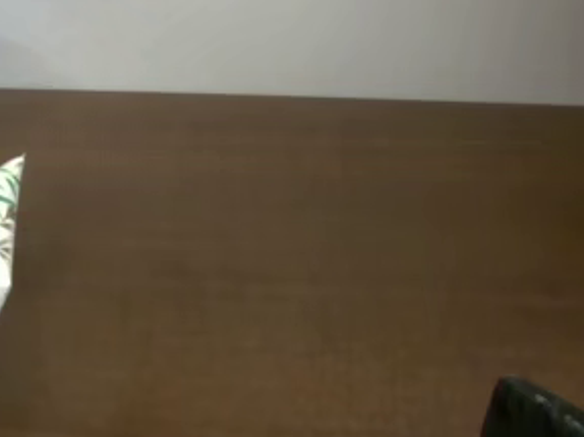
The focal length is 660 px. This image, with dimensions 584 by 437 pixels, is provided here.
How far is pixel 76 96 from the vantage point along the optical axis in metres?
0.59

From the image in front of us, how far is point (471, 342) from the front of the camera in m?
0.38

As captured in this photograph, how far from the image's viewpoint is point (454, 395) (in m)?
0.34

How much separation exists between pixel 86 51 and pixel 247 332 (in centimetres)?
35.3

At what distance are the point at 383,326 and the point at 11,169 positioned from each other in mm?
229

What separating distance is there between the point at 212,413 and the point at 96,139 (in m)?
0.29

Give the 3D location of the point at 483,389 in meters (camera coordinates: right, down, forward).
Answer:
(0.089, 0.082, 0.350)

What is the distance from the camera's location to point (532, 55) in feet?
2.12

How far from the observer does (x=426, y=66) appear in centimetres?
63.8

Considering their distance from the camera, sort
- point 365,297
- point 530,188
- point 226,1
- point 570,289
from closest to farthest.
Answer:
1. point 365,297
2. point 570,289
3. point 530,188
4. point 226,1

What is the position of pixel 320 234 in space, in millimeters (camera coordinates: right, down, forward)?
(16, 10, 444)

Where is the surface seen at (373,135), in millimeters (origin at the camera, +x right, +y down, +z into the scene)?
(66, -72, 583)

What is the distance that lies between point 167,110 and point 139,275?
238 millimetres

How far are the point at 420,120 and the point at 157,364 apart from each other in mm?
374

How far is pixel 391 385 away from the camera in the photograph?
1.126 feet

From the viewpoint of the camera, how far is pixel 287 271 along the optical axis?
408 mm

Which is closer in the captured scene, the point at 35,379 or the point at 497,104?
the point at 35,379

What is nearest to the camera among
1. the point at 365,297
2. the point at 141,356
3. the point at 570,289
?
the point at 141,356

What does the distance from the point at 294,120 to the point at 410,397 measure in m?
0.31

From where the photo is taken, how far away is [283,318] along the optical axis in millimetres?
373

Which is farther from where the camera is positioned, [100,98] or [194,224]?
[100,98]

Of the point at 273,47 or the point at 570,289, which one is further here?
the point at 273,47

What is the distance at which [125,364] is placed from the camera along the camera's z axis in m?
0.33
